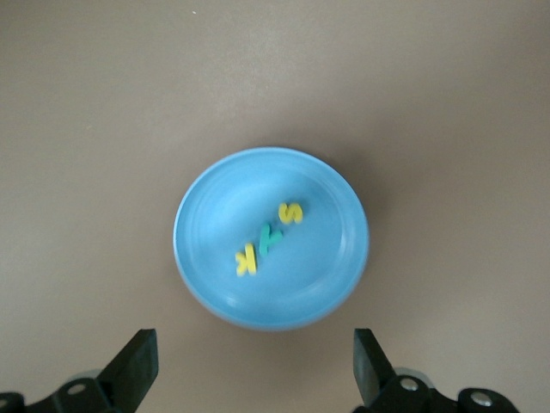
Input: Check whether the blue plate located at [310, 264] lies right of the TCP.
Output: Yes.
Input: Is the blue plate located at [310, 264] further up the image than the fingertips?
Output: Yes.
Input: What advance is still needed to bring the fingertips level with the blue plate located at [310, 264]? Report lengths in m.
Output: About 0.20 m along the axis.
